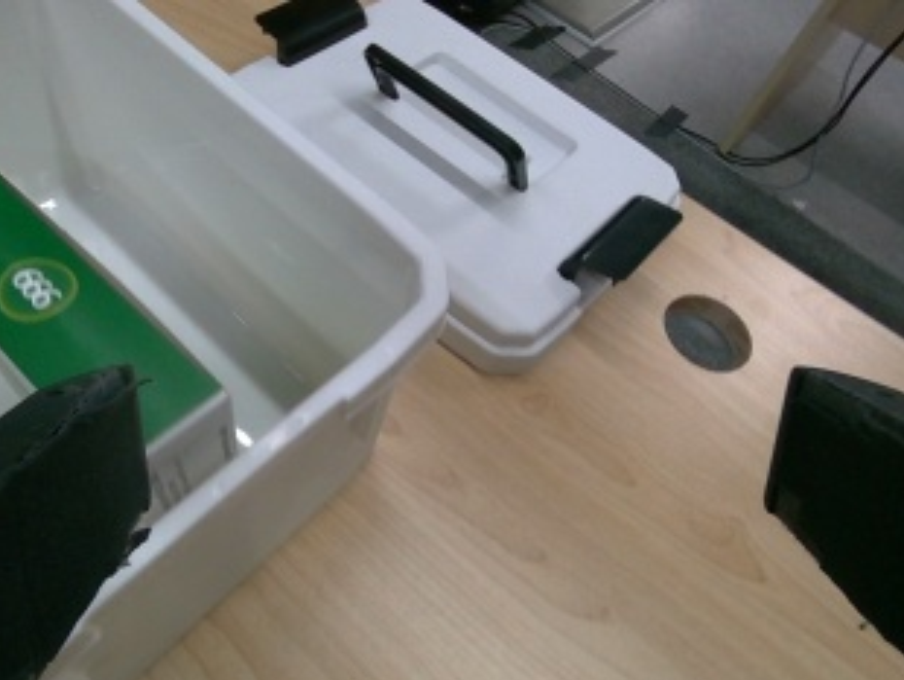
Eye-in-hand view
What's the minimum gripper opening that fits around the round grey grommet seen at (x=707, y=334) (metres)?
Around 0.048 metres.
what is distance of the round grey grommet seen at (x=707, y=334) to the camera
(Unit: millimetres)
Around 348 millimetres.
